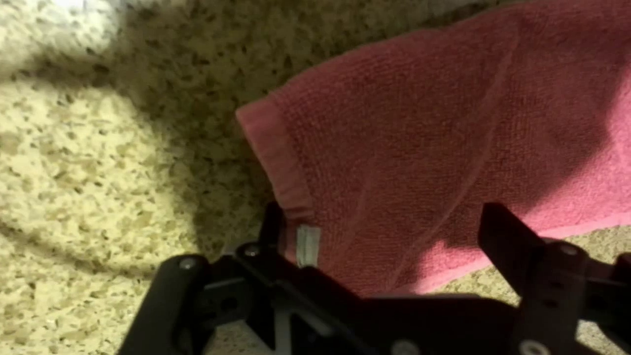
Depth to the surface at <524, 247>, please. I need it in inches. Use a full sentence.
By my estimate, the surface at <524, 247> is 5.0 inches from the camera.
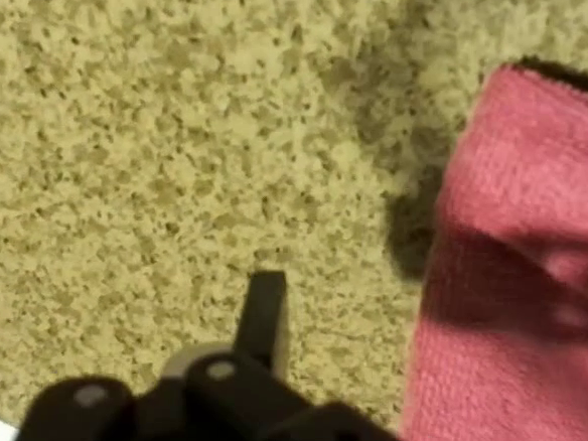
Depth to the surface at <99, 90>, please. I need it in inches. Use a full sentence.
By my estimate, the surface at <99, 90> is 9.0 inches from the camera.
